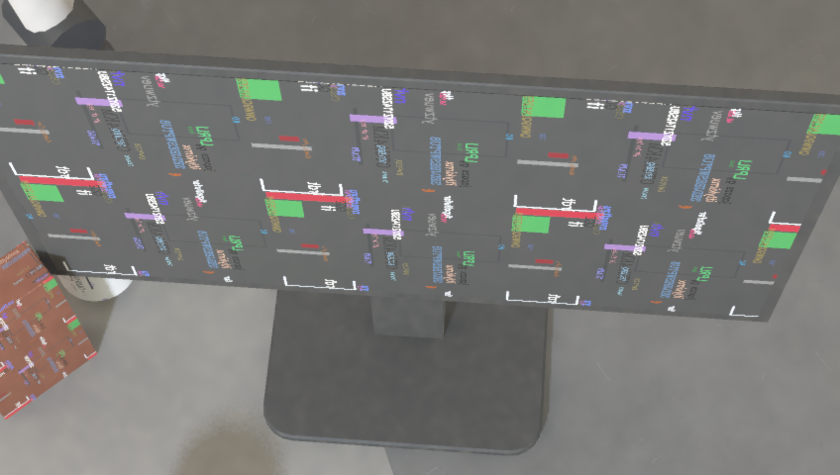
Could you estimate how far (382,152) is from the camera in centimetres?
101.3

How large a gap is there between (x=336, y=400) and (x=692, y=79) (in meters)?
0.419

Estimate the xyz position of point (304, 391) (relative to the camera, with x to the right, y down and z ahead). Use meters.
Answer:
(-0.091, 0.122, 1.315)

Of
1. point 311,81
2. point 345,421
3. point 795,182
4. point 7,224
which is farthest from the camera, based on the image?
point 7,224

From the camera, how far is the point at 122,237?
1165 mm

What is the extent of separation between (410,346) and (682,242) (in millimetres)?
304

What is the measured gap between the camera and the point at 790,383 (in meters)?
1.322

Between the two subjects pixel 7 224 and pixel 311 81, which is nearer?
pixel 311 81

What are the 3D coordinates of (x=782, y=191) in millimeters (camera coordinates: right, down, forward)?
(222, -28, 1018)

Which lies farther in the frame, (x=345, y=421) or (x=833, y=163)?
(x=345, y=421)

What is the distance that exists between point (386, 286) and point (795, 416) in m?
0.351

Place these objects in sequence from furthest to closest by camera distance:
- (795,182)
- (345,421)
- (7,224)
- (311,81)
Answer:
(7,224), (345,421), (795,182), (311,81)

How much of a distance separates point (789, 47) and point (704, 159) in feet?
1.631

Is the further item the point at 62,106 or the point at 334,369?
the point at 334,369

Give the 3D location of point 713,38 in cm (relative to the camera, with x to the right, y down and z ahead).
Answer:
(25.6, -17.4, 145.0)

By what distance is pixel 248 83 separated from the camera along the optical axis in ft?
3.103

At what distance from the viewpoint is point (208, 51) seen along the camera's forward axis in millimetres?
1453

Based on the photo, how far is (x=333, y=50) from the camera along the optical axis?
1.452m

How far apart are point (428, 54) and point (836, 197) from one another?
36.7cm

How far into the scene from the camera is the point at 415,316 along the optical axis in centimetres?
128.9

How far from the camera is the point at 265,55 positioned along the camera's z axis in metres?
1.451

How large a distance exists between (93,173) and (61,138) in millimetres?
50

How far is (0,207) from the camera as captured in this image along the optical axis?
139.6 cm
